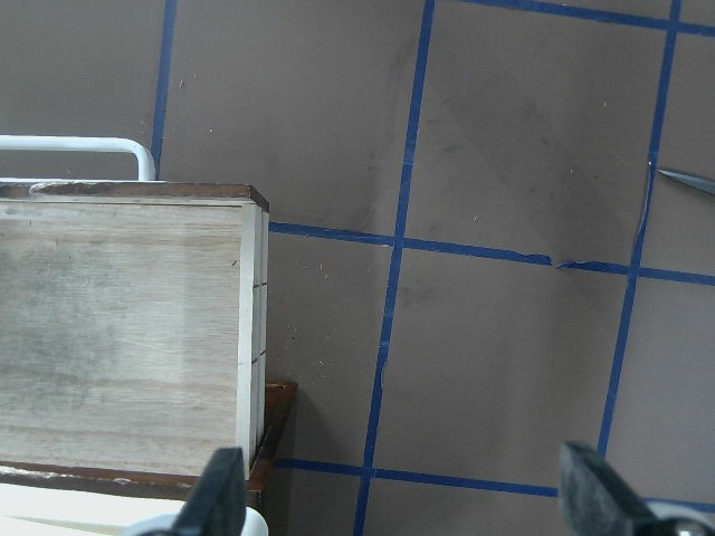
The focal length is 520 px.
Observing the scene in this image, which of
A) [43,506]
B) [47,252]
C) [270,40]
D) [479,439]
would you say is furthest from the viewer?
[479,439]

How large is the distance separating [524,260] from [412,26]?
0.251m

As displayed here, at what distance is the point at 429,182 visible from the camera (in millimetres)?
507

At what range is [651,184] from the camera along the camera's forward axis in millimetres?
512

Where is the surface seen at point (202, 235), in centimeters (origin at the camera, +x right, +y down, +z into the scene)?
(-11.6, -2.4, 38.5)

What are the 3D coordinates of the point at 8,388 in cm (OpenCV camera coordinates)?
(-26.1, 8.9, 38.4)

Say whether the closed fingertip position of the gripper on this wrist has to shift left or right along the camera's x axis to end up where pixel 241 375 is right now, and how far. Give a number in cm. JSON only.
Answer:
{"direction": "left", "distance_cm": 9.0}

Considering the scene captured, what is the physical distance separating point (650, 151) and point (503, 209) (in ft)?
0.511

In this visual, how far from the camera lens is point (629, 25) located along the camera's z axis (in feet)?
1.639

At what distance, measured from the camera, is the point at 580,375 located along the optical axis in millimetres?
526

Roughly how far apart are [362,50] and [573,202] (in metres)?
0.253

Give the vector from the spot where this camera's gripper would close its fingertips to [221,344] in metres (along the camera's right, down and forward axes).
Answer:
(-0.115, -0.001, 0.227)

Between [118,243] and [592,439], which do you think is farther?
[592,439]

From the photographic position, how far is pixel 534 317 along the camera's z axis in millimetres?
520

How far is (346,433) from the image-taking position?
525mm

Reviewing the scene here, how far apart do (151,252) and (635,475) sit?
516 millimetres

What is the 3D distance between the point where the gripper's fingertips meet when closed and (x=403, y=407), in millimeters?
375

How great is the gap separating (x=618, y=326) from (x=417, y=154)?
0.873 feet

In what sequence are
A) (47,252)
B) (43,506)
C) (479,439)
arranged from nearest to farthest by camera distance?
(43,506) → (47,252) → (479,439)

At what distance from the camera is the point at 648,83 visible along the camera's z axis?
0.504 meters

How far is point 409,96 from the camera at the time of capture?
50.0 cm

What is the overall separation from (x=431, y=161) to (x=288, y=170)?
13.9cm

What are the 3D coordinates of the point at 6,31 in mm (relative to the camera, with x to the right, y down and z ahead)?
(-333, -222, 484)

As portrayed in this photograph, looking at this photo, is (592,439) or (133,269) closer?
(133,269)

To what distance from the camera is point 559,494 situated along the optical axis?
1.753 ft

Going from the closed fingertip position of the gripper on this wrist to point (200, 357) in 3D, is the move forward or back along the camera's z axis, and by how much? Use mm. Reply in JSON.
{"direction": "forward", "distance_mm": 227}

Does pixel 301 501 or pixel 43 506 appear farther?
pixel 301 501
